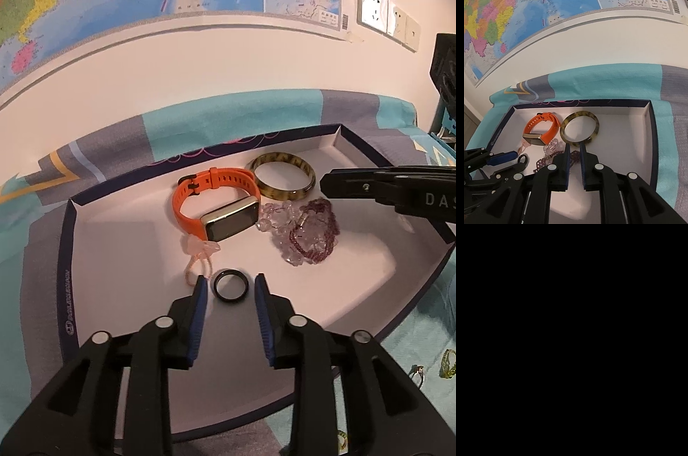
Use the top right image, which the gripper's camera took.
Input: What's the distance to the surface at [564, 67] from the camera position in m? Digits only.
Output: 0.241
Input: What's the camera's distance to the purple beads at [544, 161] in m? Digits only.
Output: 0.135
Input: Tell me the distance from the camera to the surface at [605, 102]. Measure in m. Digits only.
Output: 0.156
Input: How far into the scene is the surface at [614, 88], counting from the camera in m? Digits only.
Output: 0.211
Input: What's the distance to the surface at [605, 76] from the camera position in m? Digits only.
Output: 0.204
